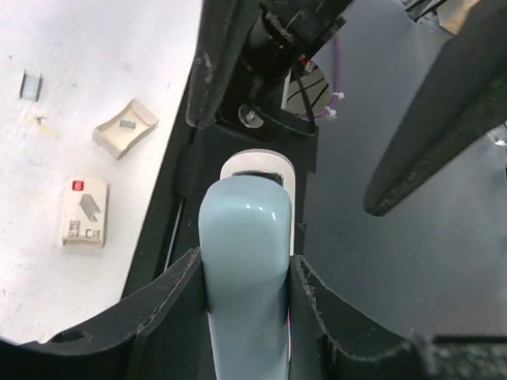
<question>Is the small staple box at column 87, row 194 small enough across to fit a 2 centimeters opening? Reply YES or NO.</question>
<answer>NO.</answer>
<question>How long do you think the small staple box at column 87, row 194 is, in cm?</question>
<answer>5.2 centimeters.</answer>
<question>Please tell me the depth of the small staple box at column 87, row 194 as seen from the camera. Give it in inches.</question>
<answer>12.7 inches.</answer>
